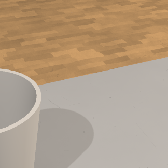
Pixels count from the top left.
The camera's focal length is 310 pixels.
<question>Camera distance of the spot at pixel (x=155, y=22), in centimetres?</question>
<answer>58.6 centimetres or so.</answer>
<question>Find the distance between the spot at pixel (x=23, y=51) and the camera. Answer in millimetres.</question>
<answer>The camera is 465 millimetres from the spot at pixel (x=23, y=51).</answer>
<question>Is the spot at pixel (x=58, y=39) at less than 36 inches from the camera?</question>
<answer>Yes</answer>
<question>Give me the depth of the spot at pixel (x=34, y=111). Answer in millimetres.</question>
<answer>Roughly 187 millimetres.</answer>
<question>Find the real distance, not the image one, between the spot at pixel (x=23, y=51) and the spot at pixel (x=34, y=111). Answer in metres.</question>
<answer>Somewhere around 0.291 metres.</answer>
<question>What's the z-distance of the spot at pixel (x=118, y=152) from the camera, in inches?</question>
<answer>Roughly 11.7 inches from the viewpoint.</answer>
